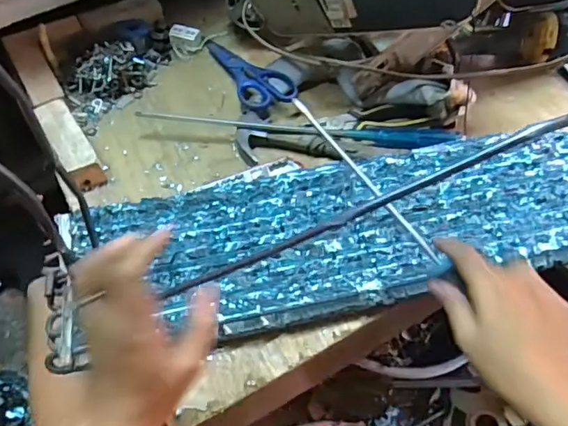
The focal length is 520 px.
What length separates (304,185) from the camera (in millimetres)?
568

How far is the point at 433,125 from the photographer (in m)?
0.632

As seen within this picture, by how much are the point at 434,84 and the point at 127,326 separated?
441 mm

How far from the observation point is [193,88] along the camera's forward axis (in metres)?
0.690

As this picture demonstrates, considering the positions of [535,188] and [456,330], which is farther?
[535,188]

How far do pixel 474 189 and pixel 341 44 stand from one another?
26.2cm

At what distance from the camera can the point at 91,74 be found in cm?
65.9

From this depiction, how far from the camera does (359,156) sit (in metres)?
0.597

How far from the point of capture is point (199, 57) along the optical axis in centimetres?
72.1

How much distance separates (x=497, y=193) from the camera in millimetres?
568

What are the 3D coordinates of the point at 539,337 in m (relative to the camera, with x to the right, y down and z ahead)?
(0.176, 0.086, 0.367)

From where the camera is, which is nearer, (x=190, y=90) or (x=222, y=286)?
(x=222, y=286)

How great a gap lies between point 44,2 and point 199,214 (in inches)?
16.08

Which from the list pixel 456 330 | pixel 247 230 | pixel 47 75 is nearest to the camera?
pixel 456 330

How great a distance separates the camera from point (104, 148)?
2.051ft

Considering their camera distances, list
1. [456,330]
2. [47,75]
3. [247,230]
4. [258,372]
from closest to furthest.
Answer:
[456,330]
[258,372]
[247,230]
[47,75]

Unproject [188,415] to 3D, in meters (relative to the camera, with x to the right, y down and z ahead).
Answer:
(-0.084, 0.178, 0.458)

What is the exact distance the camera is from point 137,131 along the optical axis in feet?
2.112

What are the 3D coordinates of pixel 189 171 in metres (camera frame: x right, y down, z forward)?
(-0.113, -0.050, 0.613)

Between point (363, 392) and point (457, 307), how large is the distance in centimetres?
42.4

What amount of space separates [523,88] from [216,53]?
16.24 inches

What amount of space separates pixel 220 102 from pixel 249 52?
0.106 meters

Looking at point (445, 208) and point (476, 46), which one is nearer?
point (445, 208)
